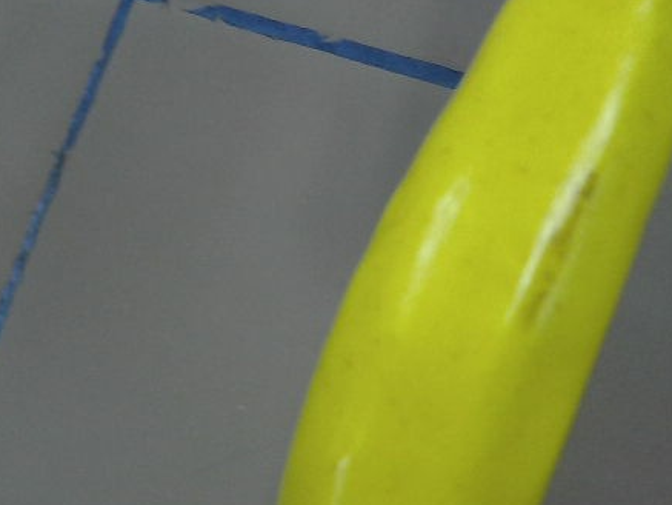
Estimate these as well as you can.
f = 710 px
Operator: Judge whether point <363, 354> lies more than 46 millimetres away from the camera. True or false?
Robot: true
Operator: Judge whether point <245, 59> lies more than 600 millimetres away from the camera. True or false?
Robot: false
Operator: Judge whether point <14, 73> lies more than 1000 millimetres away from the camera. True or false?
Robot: false
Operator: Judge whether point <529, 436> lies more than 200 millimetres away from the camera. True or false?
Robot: false
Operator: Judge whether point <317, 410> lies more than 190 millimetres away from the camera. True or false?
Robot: false
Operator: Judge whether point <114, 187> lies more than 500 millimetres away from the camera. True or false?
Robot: false
